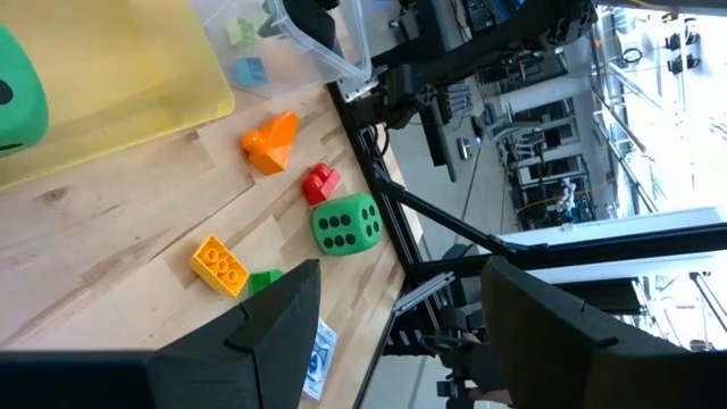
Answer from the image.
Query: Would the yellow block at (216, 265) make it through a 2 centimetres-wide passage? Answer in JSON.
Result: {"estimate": false}
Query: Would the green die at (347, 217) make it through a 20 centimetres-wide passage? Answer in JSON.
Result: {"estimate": true}
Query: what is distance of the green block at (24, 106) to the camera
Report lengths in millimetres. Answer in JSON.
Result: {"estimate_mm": 205}
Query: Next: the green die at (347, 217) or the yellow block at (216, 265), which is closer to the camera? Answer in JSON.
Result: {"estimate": "yellow block"}
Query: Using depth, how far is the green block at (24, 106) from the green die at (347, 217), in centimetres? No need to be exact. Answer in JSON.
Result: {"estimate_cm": 37}
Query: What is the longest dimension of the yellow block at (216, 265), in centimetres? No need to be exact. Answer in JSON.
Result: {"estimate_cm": 6}
